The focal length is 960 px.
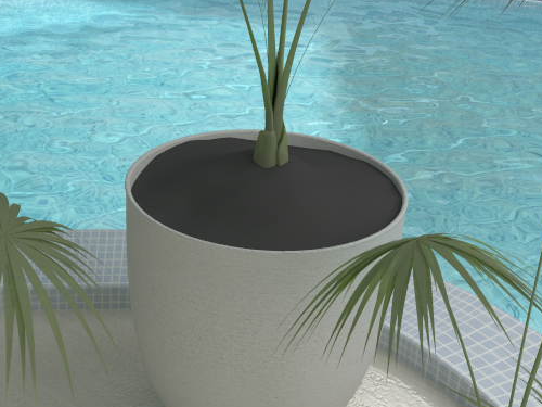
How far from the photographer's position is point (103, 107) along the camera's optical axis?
508cm

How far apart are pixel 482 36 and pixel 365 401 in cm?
475

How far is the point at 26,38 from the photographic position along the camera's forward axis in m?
6.05

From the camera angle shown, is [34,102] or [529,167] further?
[34,102]

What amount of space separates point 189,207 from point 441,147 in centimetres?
295

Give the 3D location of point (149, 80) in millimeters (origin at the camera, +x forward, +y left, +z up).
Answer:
(5506, 696, 702)

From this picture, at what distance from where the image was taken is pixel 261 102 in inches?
209

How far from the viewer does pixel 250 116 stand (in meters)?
5.11

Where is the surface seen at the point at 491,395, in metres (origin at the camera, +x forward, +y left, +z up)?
(2.53, -0.58, -0.50)

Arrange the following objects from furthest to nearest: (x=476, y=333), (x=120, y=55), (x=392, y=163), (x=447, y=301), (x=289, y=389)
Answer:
(x=120, y=55)
(x=392, y=163)
(x=476, y=333)
(x=289, y=389)
(x=447, y=301)

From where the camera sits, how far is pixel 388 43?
6501 mm

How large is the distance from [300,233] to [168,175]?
0.40 m

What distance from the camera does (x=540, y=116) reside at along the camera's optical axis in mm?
5408

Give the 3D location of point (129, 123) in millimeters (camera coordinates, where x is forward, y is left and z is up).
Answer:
(4915, 717, 410)

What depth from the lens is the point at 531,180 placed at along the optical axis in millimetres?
4595

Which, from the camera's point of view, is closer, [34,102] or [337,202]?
[337,202]

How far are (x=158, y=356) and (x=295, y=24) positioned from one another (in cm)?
484

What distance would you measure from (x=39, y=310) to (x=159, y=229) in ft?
3.24

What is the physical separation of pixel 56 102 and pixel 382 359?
2909 millimetres

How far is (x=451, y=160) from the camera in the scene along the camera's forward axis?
4.76m

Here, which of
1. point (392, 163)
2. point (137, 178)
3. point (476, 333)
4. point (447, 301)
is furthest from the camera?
point (392, 163)

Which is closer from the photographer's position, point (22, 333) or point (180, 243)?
point (22, 333)

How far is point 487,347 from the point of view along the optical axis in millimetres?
2717
